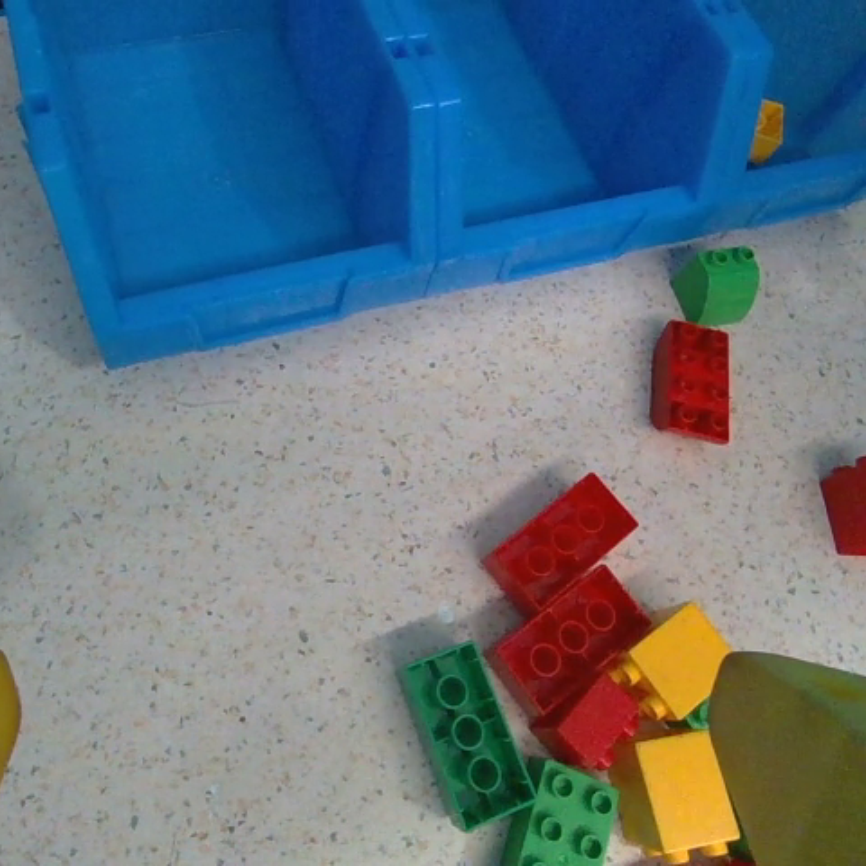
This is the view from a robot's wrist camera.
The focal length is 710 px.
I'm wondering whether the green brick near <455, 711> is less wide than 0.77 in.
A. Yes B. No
B. No
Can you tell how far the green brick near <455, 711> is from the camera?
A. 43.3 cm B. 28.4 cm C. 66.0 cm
B. 28.4 cm
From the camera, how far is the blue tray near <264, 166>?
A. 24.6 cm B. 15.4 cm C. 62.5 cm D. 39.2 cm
D. 39.2 cm
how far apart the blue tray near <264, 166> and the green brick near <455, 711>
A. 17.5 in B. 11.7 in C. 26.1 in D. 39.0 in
B. 11.7 in
